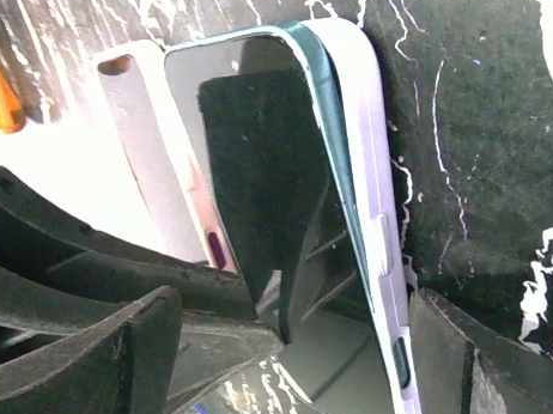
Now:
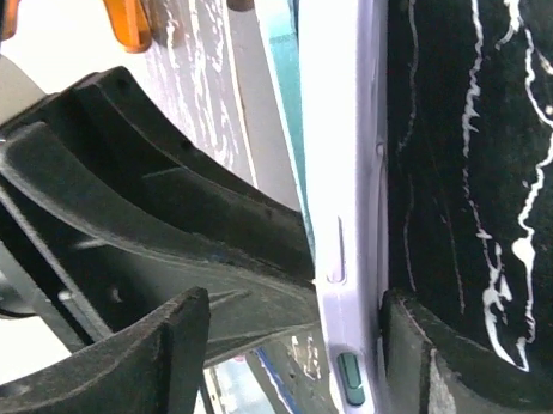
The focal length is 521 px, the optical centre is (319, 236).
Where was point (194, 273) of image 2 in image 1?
hidden
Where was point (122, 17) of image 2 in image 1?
out of view
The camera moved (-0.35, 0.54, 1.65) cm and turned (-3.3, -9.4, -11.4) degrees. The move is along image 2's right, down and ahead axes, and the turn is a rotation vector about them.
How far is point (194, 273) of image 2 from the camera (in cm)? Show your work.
Same point in image 1: hidden, so can't triangulate
Depth ≈ 17.6 cm
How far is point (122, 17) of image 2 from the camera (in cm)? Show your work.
Same point in image 1: out of view, so can't triangulate
Depth ≈ 57.7 cm
